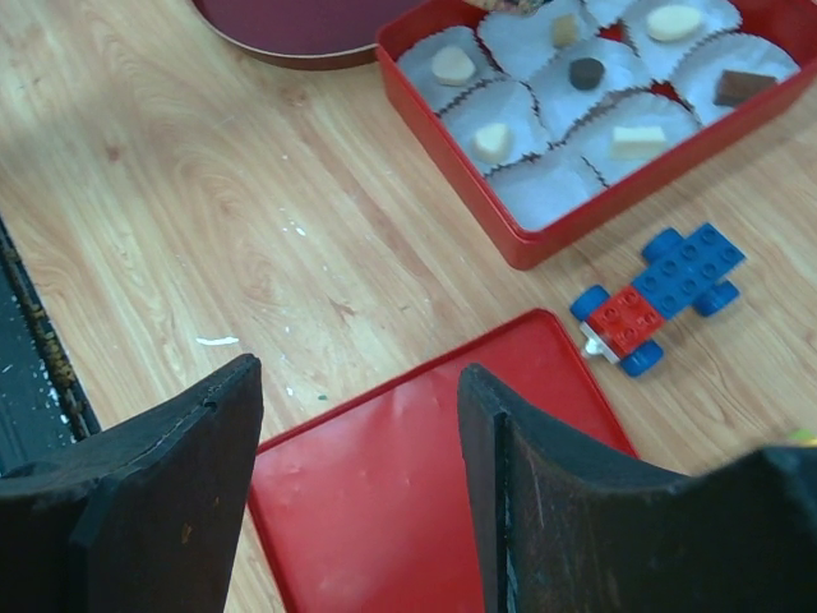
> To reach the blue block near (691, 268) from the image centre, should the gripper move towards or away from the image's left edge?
away from
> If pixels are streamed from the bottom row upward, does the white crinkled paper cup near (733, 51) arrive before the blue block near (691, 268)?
no
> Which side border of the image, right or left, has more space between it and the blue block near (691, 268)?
left
